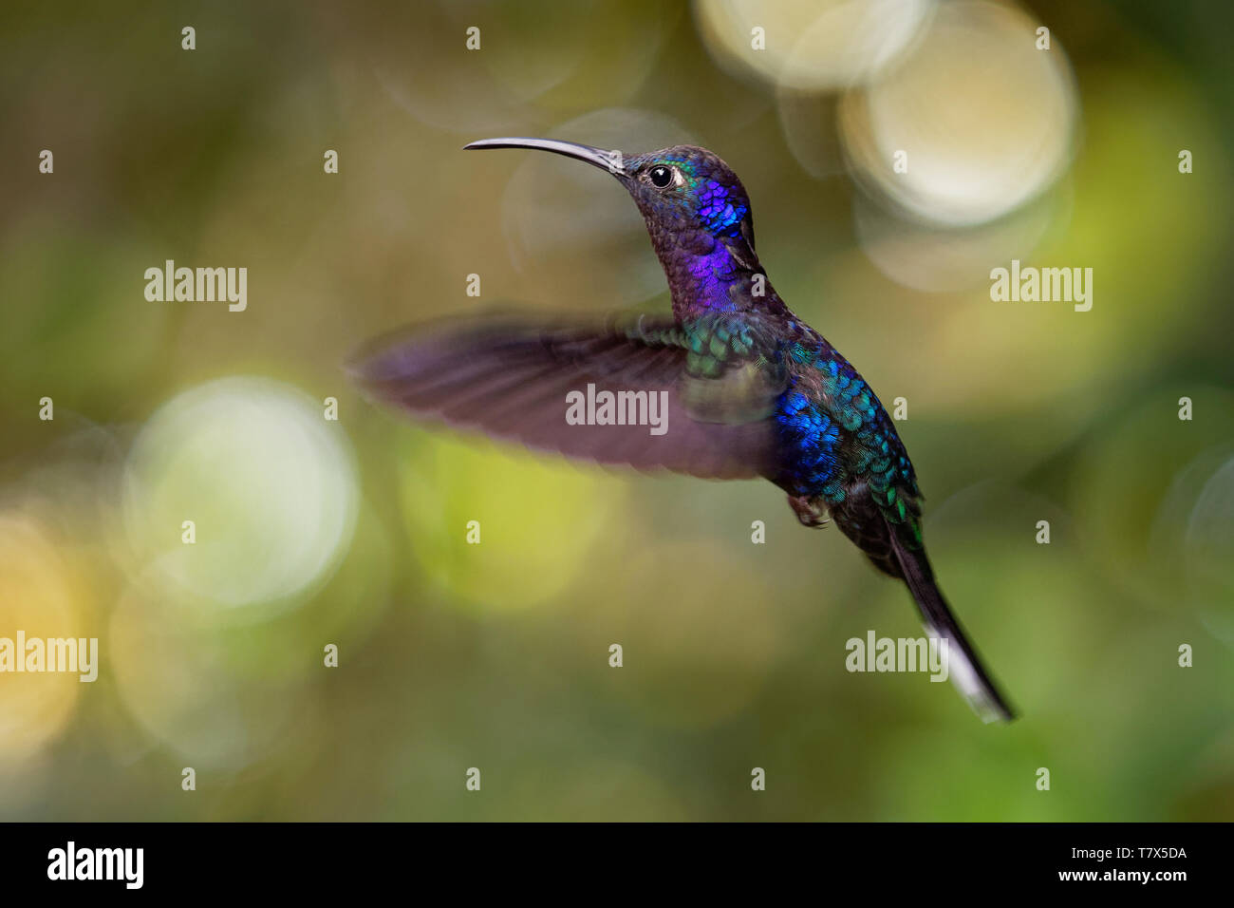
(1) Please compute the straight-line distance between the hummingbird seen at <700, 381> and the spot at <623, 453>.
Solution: Roughly 2.0cm
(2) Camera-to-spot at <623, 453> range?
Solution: Roughly 24.0cm
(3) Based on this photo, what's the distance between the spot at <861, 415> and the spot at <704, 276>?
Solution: Roughly 4.1cm
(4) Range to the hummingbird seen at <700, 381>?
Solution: Roughly 25.0cm
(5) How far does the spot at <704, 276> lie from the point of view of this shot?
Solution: Roughly 25.3cm
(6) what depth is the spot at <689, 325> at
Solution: Roughly 25.2cm
